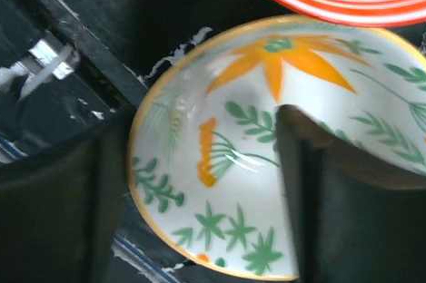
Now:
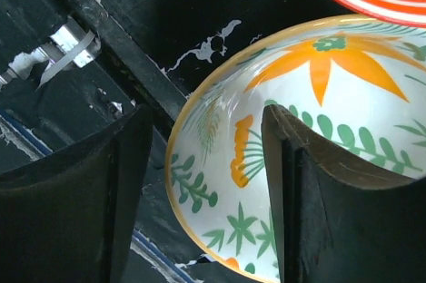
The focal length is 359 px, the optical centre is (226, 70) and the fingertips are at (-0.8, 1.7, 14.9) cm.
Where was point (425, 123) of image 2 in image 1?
[373, 113]
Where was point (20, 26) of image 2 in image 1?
out of view
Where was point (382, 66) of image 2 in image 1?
[329, 63]
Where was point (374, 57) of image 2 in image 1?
[321, 55]
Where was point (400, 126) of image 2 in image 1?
[352, 117]
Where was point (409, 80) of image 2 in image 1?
[354, 73]
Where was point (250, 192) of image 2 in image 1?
[218, 191]
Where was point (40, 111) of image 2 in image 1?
[21, 123]
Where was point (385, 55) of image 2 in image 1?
[329, 52]
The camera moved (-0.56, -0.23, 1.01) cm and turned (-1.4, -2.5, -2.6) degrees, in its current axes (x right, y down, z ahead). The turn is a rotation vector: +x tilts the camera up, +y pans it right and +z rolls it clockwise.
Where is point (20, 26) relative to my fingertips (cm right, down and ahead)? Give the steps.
Match in image 1: out of view, so can't triangulate
Depth by eye ≈ 16.5 cm
Right of the camera = (x - centre x) * depth / focal length = (20 - 226) * 16.5 / 359 = -9.5 cm
Down from the camera = (y - centre y) * depth / focal length = (26 - 70) * 16.5 / 359 = -2.0 cm
Offset = (right, down, depth) - fingertips = (-9.5, -2.0, 16.5) - (-0.8, 1.7, 14.9) = (-8.7, -3.7, 1.6) cm
Would the fingertips close on that exact spot? no
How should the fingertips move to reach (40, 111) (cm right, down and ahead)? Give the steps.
Match in image 1: (21, 123)
Lens distortion: small
Without the rotation = (21, 123) rotated by (1.4, 2.5, 2.6) degrees = (40, 104)
Parallax in y = 104 - 111 = -7 px, too small to triangulate
Depth by eye ≈ 18.5 cm
Right of the camera = (x - centre x) * depth / focal length = (40 - 226) * 18.5 / 359 = -9.6 cm
Down from the camera = (y - centre y) * depth / focal length = (111 - 70) * 18.5 / 359 = 2.1 cm
Offset = (right, down, depth) - fingertips = (-9.6, 2.1, 18.5) - (-0.8, 1.7, 14.9) = (-8.8, 0.4, 3.6) cm
Would the fingertips close on that exact spot? no
